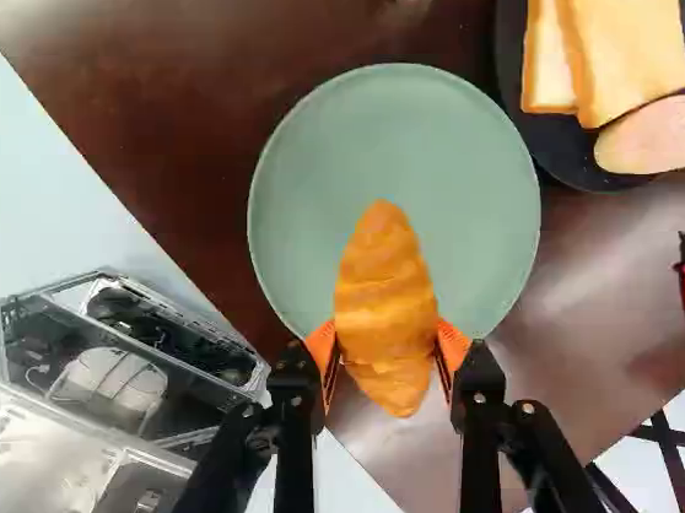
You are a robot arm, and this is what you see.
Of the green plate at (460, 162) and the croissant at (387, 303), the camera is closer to the croissant.
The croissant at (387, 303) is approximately 5.9 cm in width.
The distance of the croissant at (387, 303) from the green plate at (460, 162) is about 17.0 cm.
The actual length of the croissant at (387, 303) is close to 11.6 cm.
